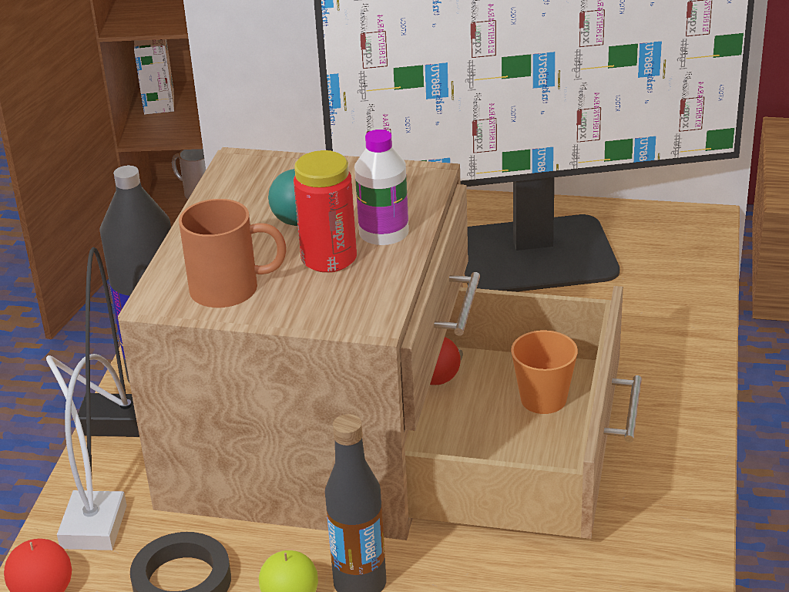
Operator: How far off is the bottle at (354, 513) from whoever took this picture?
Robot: 5.4ft
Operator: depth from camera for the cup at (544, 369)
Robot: 6.2ft
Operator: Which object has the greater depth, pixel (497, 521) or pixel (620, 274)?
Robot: pixel (620, 274)
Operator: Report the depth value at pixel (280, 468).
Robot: 5.8ft
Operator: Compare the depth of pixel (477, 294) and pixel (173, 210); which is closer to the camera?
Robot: pixel (477, 294)
